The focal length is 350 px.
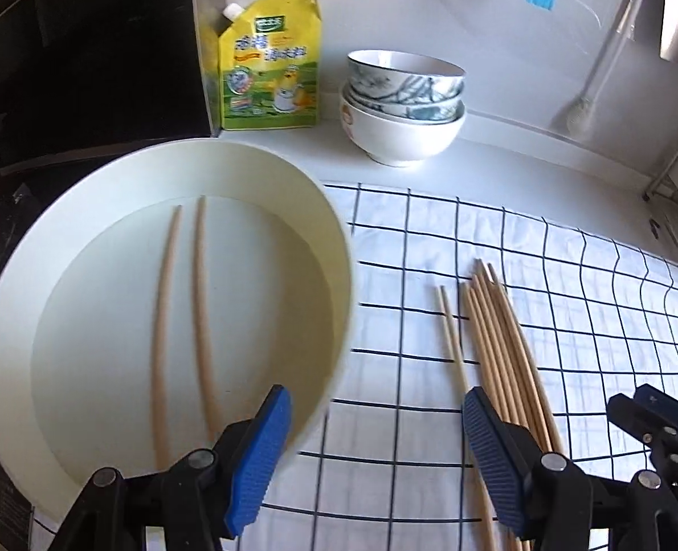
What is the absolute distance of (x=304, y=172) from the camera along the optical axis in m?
0.23

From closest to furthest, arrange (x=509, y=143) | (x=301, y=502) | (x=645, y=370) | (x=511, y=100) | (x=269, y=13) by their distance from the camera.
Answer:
(x=301, y=502), (x=645, y=370), (x=269, y=13), (x=511, y=100), (x=509, y=143)

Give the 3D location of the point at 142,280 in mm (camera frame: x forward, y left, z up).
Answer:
(247, 158, -1)

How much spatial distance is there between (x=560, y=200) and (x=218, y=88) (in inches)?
17.91

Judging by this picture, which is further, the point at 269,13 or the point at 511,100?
the point at 511,100

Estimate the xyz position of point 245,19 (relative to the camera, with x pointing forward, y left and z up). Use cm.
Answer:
(32.4, 12.0, 30.6)

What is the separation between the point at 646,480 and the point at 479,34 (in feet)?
1.45

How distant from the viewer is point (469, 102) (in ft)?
1.30

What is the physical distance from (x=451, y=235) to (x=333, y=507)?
0.24 metres

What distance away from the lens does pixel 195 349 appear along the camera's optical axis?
21.7 cm

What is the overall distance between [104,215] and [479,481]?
14.87 inches

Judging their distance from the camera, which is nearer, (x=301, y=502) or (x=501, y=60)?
(x=301, y=502)

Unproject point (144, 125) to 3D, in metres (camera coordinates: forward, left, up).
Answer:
(0.377, 0.259, 0.199)

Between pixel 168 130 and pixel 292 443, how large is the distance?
1.348ft

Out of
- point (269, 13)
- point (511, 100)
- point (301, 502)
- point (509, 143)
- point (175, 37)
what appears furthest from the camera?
point (509, 143)

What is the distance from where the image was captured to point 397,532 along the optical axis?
172 mm

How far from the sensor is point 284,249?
0.27 metres

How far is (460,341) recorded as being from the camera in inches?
9.92

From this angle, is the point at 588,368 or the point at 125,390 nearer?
the point at 125,390

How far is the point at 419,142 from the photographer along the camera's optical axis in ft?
1.04

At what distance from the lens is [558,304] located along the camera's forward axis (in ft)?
0.91

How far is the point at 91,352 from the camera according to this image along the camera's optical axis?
0.21 meters

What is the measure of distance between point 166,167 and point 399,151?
0.731 ft
